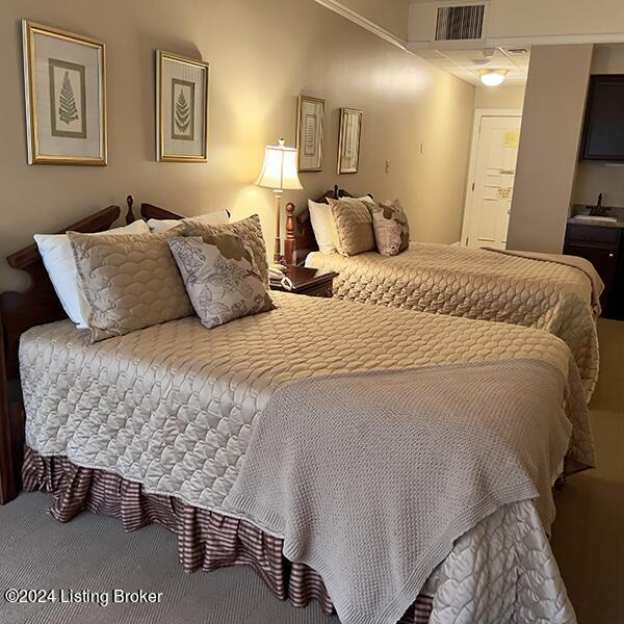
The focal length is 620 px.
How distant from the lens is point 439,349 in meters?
2.34

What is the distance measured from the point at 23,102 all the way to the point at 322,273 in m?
2.07

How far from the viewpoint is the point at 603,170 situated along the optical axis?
19.9 ft

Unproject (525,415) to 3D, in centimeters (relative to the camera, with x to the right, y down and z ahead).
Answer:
(63, 31, 182)

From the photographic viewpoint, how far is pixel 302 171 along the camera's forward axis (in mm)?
4496

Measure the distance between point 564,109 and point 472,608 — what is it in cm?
517

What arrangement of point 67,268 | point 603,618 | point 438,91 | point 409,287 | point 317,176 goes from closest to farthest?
1. point 603,618
2. point 67,268
3. point 409,287
4. point 317,176
5. point 438,91

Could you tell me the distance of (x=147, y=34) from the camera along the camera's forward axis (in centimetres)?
295

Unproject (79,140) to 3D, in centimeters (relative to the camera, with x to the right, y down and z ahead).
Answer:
(-101, -74, 267)

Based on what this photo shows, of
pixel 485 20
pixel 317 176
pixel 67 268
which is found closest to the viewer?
pixel 67 268

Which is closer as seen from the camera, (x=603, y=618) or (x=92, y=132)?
(x=603, y=618)

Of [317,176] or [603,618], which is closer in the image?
[603,618]

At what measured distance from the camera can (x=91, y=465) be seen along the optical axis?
2.30 metres

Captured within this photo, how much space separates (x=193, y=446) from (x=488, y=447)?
0.97 metres

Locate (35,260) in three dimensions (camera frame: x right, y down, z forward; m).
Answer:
(-1.10, -0.21, 2.46)

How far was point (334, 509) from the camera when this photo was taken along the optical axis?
177 cm

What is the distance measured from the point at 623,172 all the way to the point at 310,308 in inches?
178

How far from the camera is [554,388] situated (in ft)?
6.84

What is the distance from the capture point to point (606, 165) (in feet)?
19.7

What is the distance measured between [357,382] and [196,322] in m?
0.89

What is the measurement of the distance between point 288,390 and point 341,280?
2308mm

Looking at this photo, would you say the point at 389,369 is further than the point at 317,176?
No

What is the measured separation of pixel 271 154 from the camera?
12.4 ft
